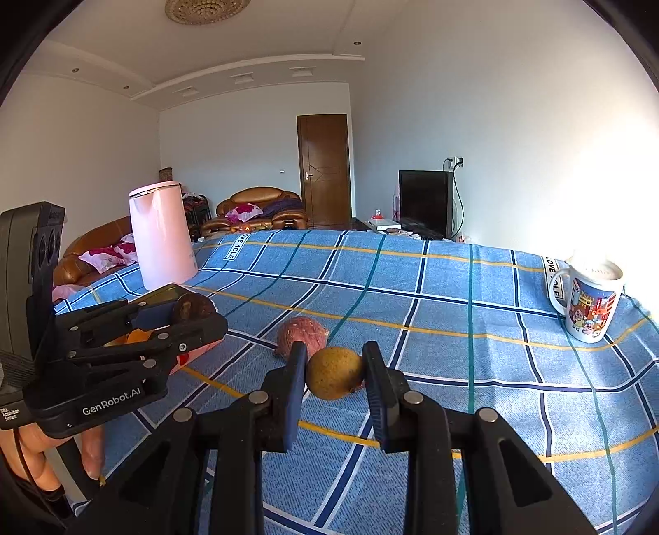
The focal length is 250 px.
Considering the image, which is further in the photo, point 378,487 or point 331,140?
point 331,140

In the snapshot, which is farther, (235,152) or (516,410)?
(235,152)

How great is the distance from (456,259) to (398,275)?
99mm

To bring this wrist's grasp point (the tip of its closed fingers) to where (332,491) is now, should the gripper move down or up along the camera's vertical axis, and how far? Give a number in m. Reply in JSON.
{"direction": "down", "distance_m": 0.098}

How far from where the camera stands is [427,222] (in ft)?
5.607

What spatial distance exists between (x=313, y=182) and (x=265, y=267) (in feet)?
13.583

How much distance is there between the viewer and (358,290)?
1.235 ft

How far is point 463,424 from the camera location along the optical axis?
63 mm

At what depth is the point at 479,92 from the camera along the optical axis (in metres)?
0.984

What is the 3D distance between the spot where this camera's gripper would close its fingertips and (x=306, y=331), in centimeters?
10.2

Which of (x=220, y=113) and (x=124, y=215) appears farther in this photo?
(x=220, y=113)

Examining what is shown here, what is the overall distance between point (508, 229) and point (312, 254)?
1214 millimetres

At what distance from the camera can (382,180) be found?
9.690ft

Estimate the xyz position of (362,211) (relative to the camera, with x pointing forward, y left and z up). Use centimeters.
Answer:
(408.2, -50.0, 119.4)

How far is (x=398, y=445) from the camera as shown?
0.062 metres

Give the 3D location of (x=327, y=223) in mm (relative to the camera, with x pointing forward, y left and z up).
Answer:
(4531, 97, 1089)

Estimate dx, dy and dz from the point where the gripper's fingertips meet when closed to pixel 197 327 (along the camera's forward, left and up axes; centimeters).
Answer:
(0.7, 8.2, 1.0)

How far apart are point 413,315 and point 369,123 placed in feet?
11.589

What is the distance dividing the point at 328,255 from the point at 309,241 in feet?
0.192

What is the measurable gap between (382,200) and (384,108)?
1190 mm

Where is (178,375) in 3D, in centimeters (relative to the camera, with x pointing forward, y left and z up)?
(22.3, 16.6, -9.9)

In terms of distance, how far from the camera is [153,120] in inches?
113.98

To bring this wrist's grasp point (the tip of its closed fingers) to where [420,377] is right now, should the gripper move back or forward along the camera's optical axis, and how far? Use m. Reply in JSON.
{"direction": "forward", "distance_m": 0.084}

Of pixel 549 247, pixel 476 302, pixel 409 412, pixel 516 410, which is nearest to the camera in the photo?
pixel 409 412

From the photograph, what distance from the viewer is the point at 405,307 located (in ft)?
1.086

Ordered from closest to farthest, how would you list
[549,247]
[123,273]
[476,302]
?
1. [476,302]
2. [123,273]
3. [549,247]

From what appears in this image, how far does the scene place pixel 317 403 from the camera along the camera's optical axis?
196 millimetres
